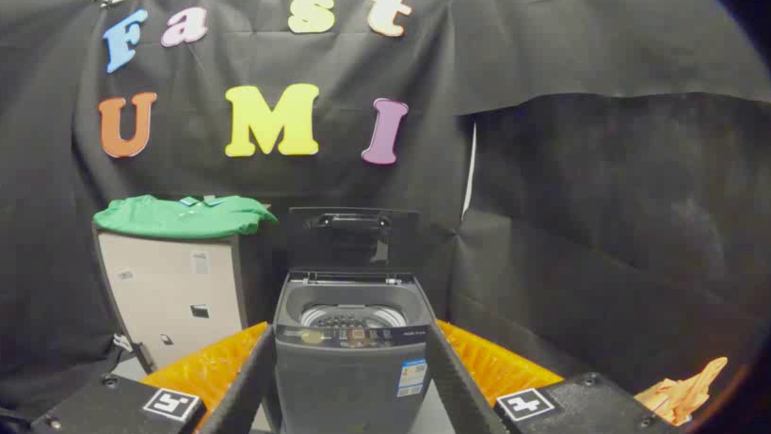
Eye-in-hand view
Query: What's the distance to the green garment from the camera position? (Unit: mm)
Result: approx. 542 mm
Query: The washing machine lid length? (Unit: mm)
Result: approx. 345 mm
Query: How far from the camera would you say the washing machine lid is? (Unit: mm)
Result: approx. 818 mm
